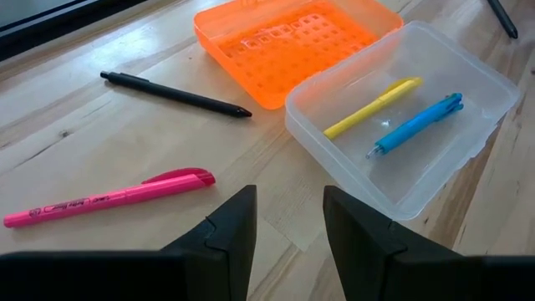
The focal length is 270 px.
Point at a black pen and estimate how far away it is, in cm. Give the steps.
Position in the image: (123, 79)
Edge pixels: (100, 73), (251, 115)
Size in the image = √((251 − 100)² + (115 − 73)²) = 157 px
Real size ≈ 14.5 cm
Depth = focal length × real size ÷ size in the image = 270 × 14.5 ÷ 157 = 24.9 cm
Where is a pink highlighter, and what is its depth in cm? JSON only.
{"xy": [179, 181], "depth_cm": 20.0}
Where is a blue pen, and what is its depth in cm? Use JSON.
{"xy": [448, 105], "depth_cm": 27.3}
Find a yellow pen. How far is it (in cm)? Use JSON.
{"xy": [404, 86], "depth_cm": 28.4}
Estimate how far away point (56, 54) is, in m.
0.262
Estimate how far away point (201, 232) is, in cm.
6.8
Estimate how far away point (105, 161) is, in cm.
21.1
